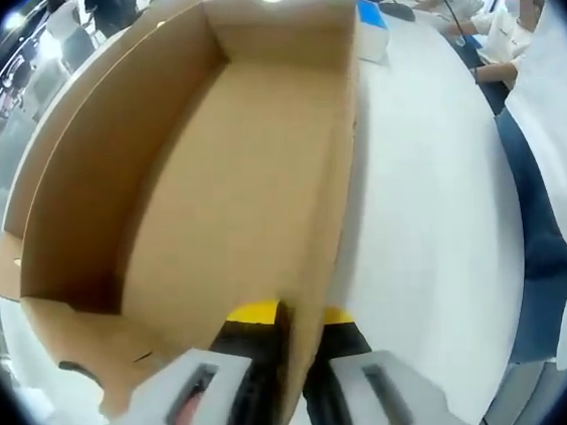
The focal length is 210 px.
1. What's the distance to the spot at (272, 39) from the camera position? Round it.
It's roughly 16 centimetres from the lens.
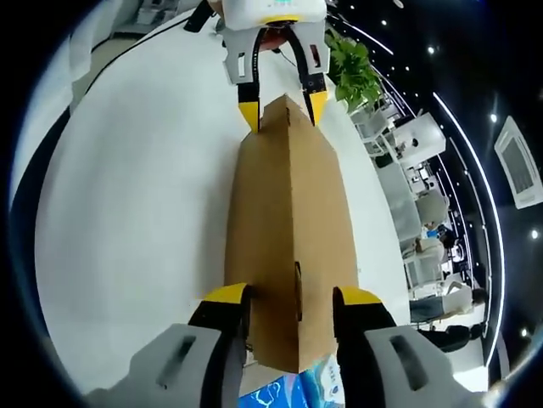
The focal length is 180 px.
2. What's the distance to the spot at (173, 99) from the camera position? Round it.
It's roughly 23 centimetres from the lens.
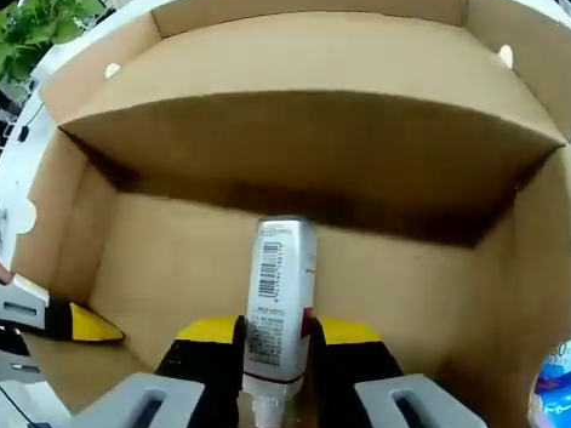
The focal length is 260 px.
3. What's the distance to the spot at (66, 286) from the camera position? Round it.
It's roughly 15 centimetres from the lens.
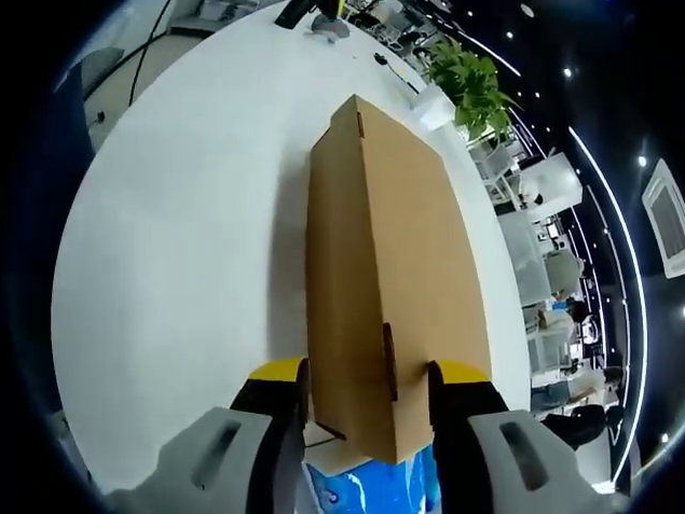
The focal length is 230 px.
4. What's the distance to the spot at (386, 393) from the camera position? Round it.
It's roughly 10 centimetres from the lens.
